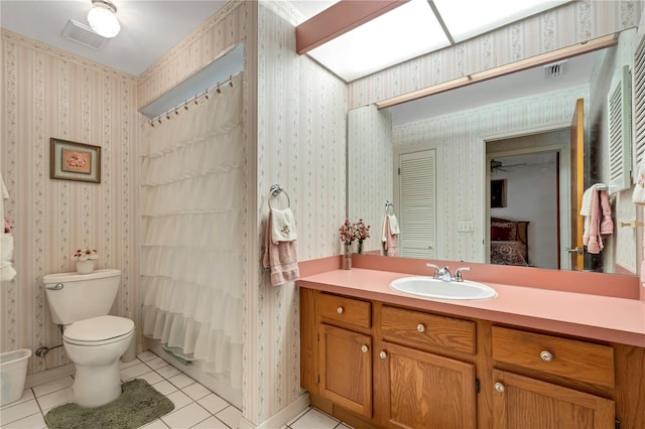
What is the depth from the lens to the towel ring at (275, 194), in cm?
168.2
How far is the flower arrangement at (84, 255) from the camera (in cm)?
226.0
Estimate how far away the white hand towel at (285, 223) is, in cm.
163.0
